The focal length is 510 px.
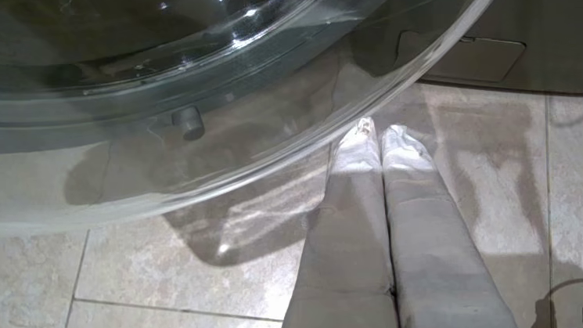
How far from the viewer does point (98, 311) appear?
0.728m

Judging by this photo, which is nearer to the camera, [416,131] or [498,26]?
[498,26]

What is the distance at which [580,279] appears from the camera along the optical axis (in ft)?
2.308

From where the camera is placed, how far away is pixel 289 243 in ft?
2.449

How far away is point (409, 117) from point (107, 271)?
1.668 ft

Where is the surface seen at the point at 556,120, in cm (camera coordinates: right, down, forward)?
(42.6, -7.1, 78.7)

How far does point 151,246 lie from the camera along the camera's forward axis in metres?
0.755

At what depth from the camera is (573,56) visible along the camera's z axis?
68.2 centimetres

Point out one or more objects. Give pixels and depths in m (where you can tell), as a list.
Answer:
- door glass [144, 45]
- tiled floor [66, 326]: 0.723 m

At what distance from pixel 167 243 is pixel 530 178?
0.556 metres

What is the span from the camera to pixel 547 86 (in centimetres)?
76.5

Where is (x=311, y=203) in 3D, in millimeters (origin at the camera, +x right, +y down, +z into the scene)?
(29, 60, 763)

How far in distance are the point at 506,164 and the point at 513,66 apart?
15.0 cm

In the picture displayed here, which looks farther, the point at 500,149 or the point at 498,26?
the point at 500,149

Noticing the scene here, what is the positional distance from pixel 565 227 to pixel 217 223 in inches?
20.53

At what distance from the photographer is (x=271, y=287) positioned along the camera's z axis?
726 millimetres

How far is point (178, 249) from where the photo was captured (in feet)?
2.467
